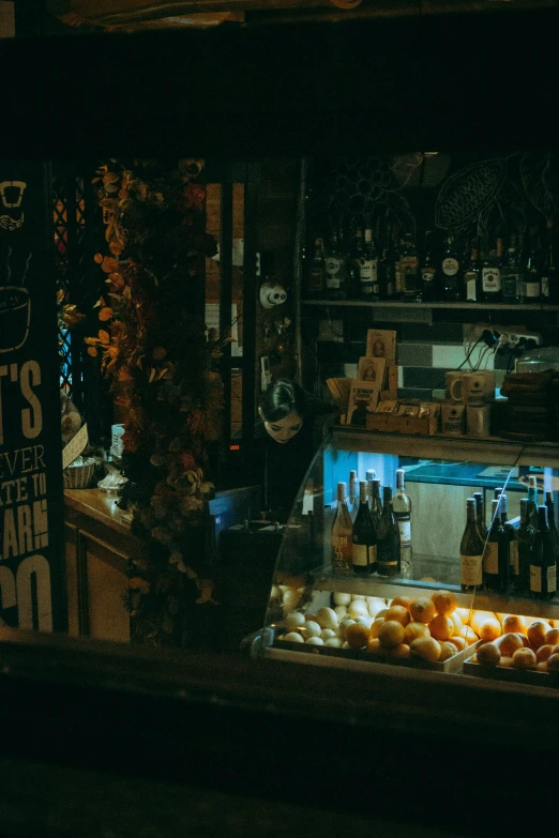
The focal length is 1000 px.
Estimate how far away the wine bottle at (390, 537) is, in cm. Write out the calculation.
Endpoints: (388, 486), (388, 575)
True size ≈ 32.7 cm
Apparent size = 575 - 486 = 89 px
Distance = focal length × true size / apparent size = 1000 × 32.7 / 89 = 367.4 cm
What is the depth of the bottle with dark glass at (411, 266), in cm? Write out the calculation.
Endpoints: (407, 232), (411, 301)
True size ≈ 36.8 cm
Apparent size = √((411 - 407)² + (301 - 232)²) = 69 px
Distance = focal length × true size / apparent size = 1000 × 36.8 / 69 = 533.3 cm
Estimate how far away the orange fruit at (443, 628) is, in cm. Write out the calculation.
Endpoints: (441, 615), (441, 641)
True size ≈ 8.7 cm
Apparent size = 641 - 615 = 26 px
Distance = focal length × true size / apparent size = 1000 × 8.7 / 26 = 334.6 cm
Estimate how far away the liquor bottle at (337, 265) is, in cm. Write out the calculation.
Endpoints: (333, 232), (337, 298)
True size ≈ 37.9 cm
Apparent size = √((337 - 333)² + (298 - 232)²) = 66 px
Distance = focal length × true size / apparent size = 1000 × 37.9 / 66 = 574.2 cm
